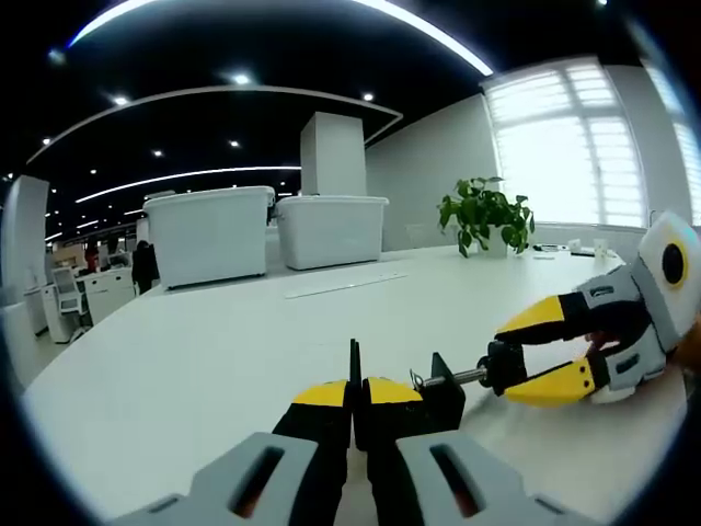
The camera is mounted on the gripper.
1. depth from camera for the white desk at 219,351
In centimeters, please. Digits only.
21.2
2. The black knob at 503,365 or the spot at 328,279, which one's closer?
black knob at 503,365
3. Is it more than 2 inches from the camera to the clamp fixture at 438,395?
Yes.
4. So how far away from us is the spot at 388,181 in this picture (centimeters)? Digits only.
380.0
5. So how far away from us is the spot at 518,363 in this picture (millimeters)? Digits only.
98
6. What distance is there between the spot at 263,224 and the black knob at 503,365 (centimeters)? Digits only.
70.1
